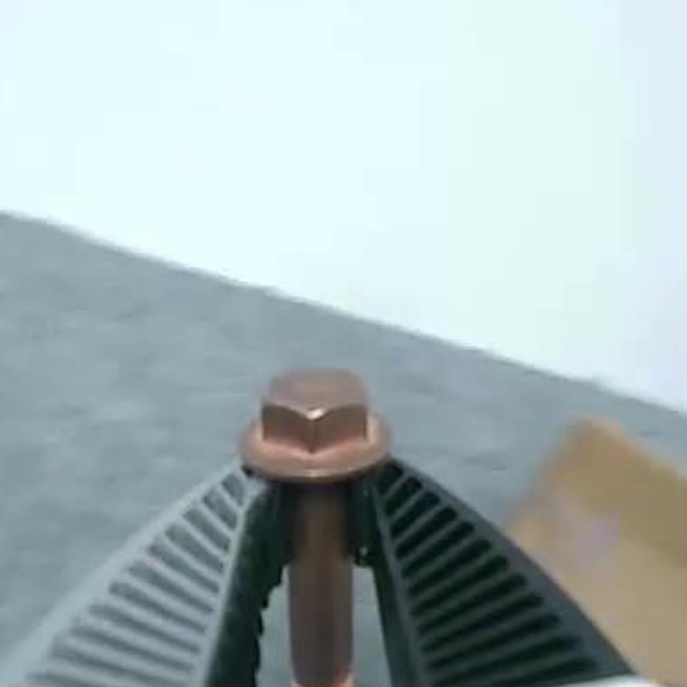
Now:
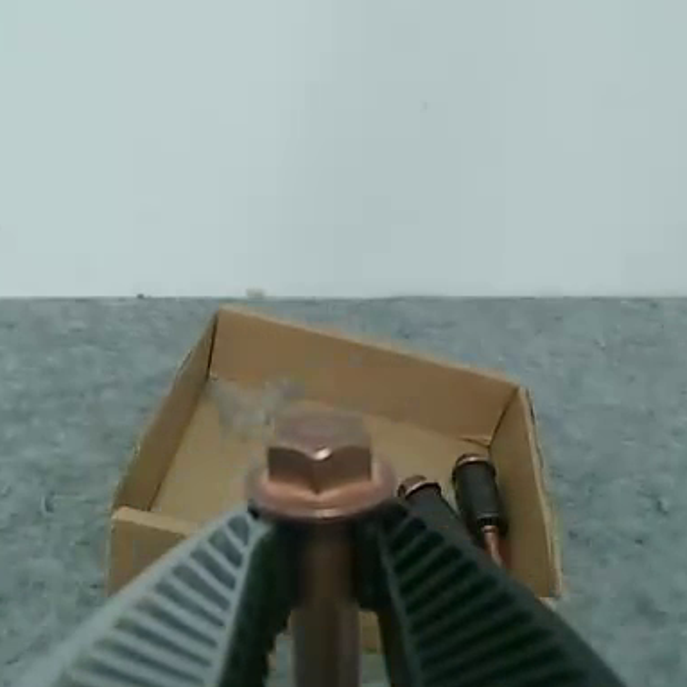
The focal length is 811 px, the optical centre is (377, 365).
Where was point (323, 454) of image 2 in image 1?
moved
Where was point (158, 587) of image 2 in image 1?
on the gripper
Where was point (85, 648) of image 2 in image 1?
on the gripper
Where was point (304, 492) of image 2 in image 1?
moved
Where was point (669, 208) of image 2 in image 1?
out of view
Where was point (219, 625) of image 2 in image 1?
on the gripper
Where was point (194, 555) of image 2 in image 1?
on the gripper
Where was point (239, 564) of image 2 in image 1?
on the gripper
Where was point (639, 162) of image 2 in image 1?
out of view
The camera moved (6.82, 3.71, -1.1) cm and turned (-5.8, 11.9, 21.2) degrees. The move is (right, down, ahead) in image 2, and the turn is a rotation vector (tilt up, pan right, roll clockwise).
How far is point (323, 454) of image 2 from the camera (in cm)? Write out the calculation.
In image 1: it moved, so can't triangulate
Depth by eye: about 11.4 cm
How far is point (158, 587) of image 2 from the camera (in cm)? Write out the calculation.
In image 1: it moves with the camera, so can't triangulate
Depth by eye: about 9.9 cm
